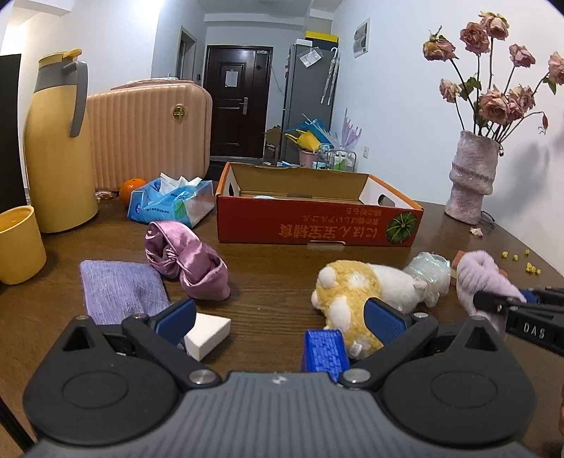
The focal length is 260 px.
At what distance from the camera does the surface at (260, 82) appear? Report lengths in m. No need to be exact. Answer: approx. 4.12 m
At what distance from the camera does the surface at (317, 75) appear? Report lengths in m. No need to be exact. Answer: approx. 2.62 m
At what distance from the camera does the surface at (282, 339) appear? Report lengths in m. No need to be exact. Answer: approx. 0.23 m
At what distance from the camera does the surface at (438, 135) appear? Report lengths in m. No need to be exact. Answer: approx. 1.00 m
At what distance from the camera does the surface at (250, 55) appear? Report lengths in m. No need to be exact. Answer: approx. 3.85 m
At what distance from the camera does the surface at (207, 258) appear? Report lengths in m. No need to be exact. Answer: approx. 0.24 m
